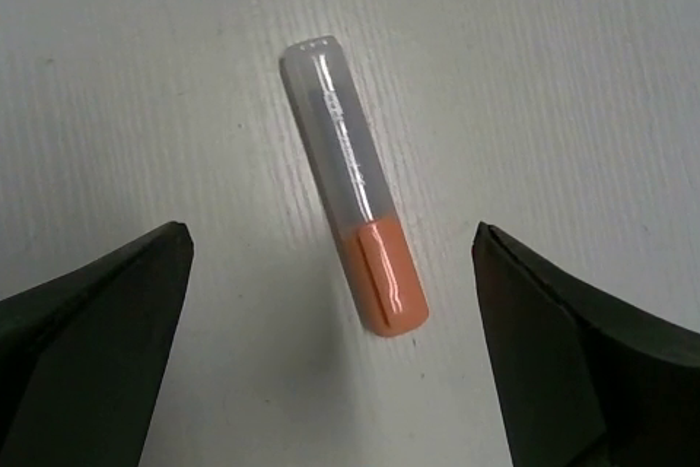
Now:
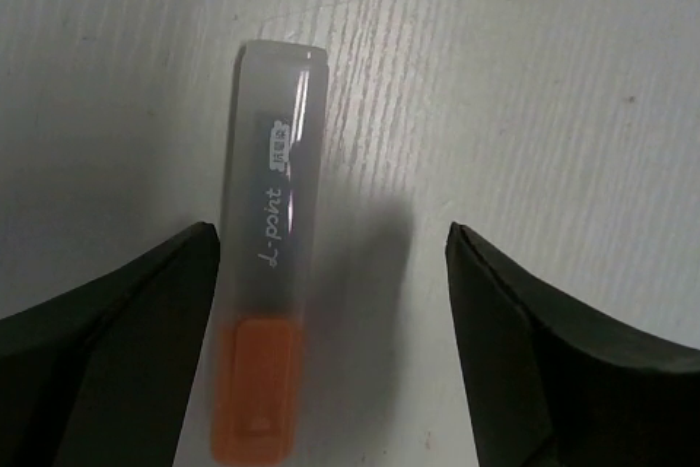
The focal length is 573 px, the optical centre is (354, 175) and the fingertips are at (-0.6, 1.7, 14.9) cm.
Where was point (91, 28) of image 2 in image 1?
[180, 86]
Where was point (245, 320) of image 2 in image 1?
[361, 227]
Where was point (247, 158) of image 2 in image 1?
[315, 125]
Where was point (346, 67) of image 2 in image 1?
[350, 44]
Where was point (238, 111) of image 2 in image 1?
[297, 98]
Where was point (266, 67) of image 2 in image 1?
[303, 60]
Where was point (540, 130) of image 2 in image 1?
[493, 34]
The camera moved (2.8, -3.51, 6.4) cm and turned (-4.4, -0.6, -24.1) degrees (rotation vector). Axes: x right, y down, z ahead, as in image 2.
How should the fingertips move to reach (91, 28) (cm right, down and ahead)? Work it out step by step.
Same point in image 1: (180, 86)
Lens distortion: small
Without the rotation = (180, 86) rotated by (4.4, 0.6, 24.1) degrees = (245, -22)
Parallax in x = 245 − 91 = 154 px
Pixels from centre = 245 − 354 = -109 px
Depth = (focal length × move right − pixels from centre × move ahead) ÷ parallax = (573 × 2.8 − (-109) × 6.4) ÷ 154 = (1604.4 − (-697.6)) ÷ 154 = 2302 ÷ 154 = 14.9 cm
Right of the camera = (x − centre x) × depth ÷ focal length = (91 − 354) × 14.9 ÷ 573 = -6.8 cm
Down from the camera = (y − centre y) × depth ÷ focal length = (28 − 175) × 14.9 ÷ 573 = -3.8 cm
Offset = (right, down, depth) − fingertips = (-6.8, -3.8, 14.9) − (-0.6, 1.7, 14.9) = (-6.2, -5.5, 0.0) cm
Between the fingers? no
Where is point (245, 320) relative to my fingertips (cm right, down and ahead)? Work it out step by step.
Same point in image 1: (361, 227)
Lens distortion: small
Without the rotation = (361, 227) rotated by (4.4, 0.6, 24.1) degrees = (354, 184)
Parallax in y = 184 − 320 = -136 px
Pixels from centre = 184 − 175 = 9 px
Depth = (focal length × move down − pixels from centre × move ahead) ÷ parallax = (573 × (-3.51) − 9 × 6.4) ÷ (-136) = (-2011.23 − 57.6) ÷ (-136) = -2068.83 ÷ (-136) = 15.2 cm
Right of the camera = (x − centre x) × depth ÷ focal length = (245 − 354) × 15.2 ÷ 573 = -2.9 cm
Down from the camera = (y − centre y) × depth ÷ focal length = (320 − 175) × 15.2 ÷ 573 = 3.8 cm
Offset = (right, down, depth) − fingertips = (-2.9, 3.8, 15.2) − (-0.6, 1.7, 14.9) = (-2.3, 2.1, 0.3) cm
Between the fingers? maybe
